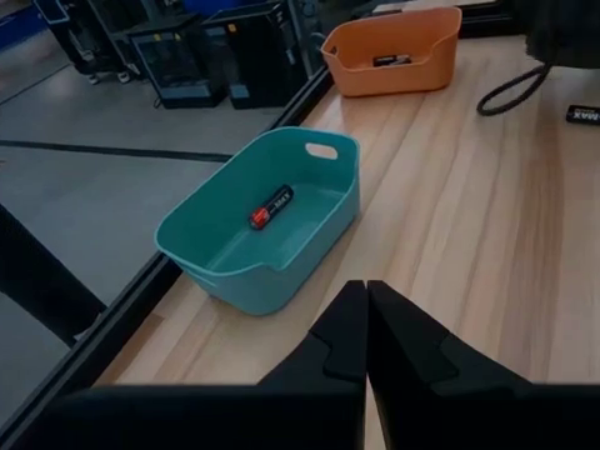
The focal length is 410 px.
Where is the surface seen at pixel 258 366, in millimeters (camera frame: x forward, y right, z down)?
(259, -26, 91)

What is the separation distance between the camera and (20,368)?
1.49 meters

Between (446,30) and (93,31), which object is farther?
(93,31)

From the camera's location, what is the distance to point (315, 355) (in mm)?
65

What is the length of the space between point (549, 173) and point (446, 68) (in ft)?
0.61

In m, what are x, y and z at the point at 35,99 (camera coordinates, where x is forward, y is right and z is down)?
(3.920, -2.464, -1.172)

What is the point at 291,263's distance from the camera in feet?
0.88

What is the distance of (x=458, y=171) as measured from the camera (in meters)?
0.34

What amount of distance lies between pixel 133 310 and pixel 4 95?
16.297 feet

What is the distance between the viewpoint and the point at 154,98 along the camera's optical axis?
3120 millimetres

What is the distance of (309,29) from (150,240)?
2254mm

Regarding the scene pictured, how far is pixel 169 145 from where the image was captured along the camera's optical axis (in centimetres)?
245.6

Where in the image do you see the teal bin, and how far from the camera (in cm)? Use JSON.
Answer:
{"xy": [266, 225], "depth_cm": 35.5}

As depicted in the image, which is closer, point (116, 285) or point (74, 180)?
point (116, 285)

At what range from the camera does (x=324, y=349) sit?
67 mm

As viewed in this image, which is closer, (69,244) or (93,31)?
(69,244)

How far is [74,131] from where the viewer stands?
3.05m

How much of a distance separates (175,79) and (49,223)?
4.060 ft
